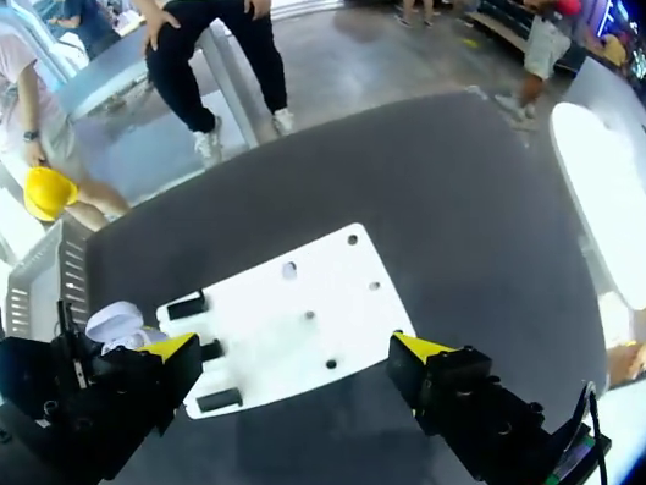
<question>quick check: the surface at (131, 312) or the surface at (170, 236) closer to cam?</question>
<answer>The surface at (131, 312)</answer>
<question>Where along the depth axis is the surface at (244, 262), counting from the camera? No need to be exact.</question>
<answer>0.31 m</answer>
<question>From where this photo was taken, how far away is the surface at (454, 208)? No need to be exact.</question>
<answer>0.32 m</answer>
